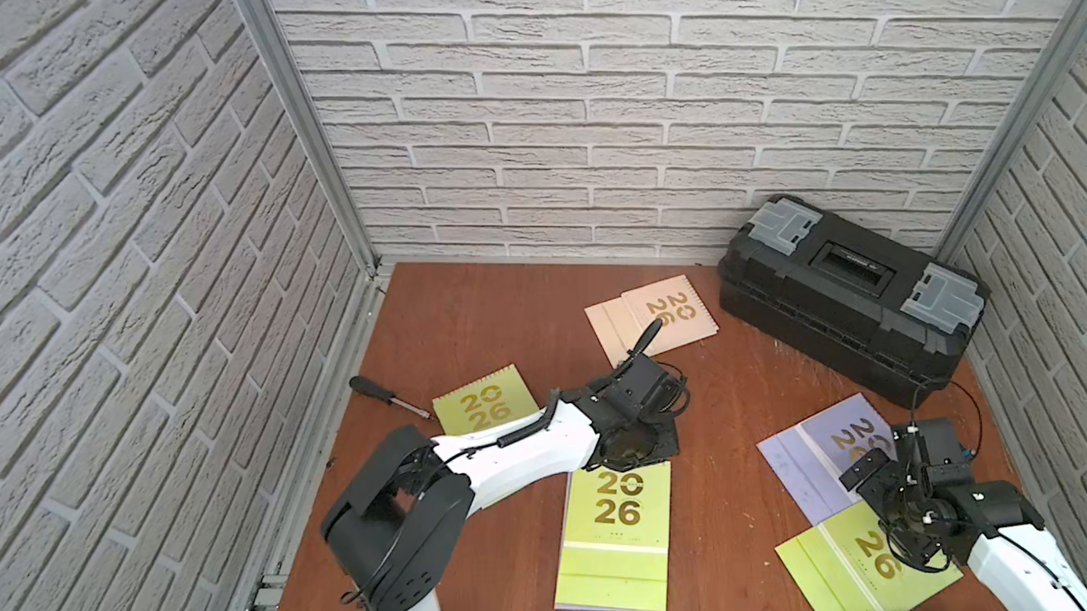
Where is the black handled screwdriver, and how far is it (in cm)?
(364, 384), 102.4 cm
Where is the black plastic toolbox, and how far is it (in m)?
(888, 317), 0.928 m
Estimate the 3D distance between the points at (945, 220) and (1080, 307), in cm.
36.1
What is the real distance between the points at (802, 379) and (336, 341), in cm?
87.9
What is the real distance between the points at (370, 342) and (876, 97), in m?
0.99
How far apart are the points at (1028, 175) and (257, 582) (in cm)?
137.6
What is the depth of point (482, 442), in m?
0.53
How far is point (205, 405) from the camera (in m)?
0.79
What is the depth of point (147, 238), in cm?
68.1
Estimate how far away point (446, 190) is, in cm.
114.7
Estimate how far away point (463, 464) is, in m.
0.50
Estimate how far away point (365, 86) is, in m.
0.98
